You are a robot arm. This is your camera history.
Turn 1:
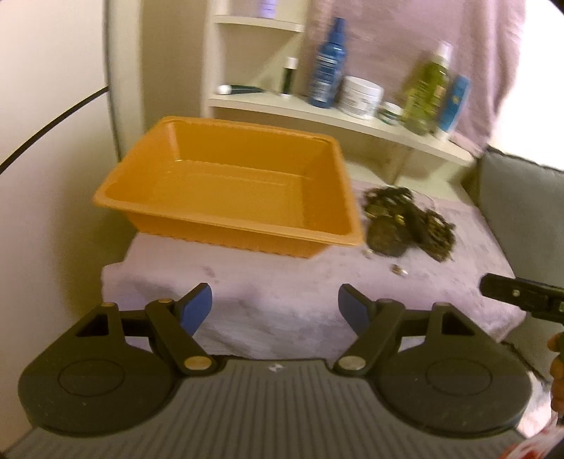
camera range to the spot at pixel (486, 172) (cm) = 43.6
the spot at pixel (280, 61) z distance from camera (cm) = 39.7
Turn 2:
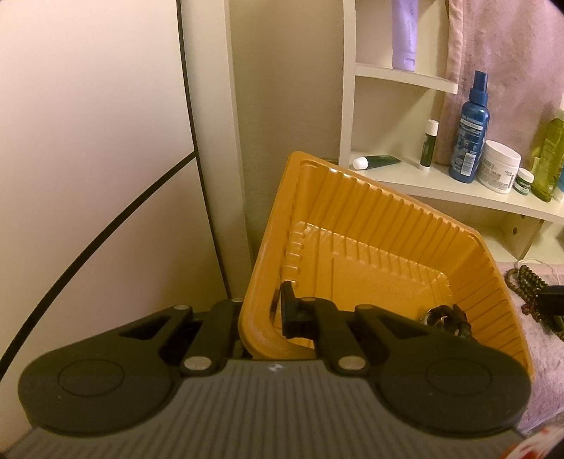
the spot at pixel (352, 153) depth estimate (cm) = 36.9
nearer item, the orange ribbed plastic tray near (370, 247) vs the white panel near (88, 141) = white panel
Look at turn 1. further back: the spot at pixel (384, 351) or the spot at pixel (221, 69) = spot at pixel (221, 69)
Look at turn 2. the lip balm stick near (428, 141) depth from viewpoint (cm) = 29.4
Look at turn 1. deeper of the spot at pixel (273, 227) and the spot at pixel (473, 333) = spot at pixel (273, 227)
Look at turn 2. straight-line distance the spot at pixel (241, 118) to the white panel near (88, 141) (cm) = 24.3
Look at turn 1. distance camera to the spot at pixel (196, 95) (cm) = 44.6
